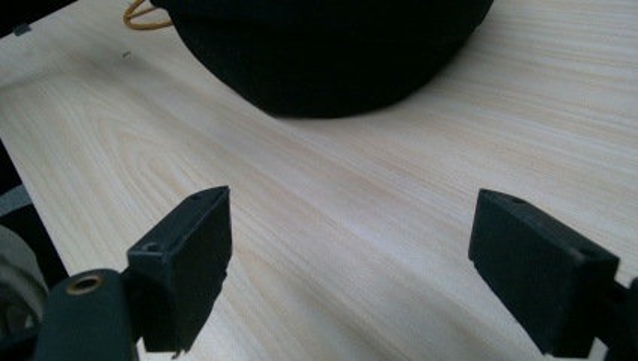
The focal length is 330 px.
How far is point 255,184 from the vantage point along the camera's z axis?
0.595 feet

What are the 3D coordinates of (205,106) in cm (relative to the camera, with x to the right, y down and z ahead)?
(-8.4, -5.5, 24.3)

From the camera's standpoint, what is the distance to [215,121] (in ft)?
0.75

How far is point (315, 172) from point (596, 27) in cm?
19.5

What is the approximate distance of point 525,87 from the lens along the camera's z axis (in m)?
0.18

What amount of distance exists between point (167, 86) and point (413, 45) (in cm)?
20.7

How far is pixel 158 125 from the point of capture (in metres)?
0.24

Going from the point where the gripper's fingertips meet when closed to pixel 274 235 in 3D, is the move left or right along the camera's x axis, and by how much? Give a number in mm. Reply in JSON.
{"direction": "left", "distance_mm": 30}

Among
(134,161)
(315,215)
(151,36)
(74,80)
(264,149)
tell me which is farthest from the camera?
(151,36)

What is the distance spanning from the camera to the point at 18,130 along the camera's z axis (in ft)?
0.95

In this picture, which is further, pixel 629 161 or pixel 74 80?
pixel 74 80

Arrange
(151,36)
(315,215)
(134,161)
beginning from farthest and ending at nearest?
(151,36), (134,161), (315,215)

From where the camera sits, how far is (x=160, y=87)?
0.28 m

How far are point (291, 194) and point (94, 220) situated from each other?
12.2cm

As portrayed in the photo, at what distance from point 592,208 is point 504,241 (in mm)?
84

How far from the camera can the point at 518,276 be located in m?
0.07

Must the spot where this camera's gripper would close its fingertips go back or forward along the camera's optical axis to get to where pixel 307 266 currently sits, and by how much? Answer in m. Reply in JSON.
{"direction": "forward", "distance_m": 0.031}

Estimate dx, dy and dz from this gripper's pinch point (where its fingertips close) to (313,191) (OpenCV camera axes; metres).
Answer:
(-0.011, -0.001, 0.056)

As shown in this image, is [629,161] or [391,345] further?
[629,161]

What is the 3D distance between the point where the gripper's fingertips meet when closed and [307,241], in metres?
0.05

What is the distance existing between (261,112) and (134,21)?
30.1 cm

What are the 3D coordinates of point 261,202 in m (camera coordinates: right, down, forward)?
(-0.030, 0.012, 0.172)

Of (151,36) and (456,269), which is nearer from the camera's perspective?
(456,269)

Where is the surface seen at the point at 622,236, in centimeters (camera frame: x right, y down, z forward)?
(11.4, 2.1, 12.2)

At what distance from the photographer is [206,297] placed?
7.5 cm

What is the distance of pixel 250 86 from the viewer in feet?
0.66

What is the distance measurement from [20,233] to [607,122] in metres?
0.41
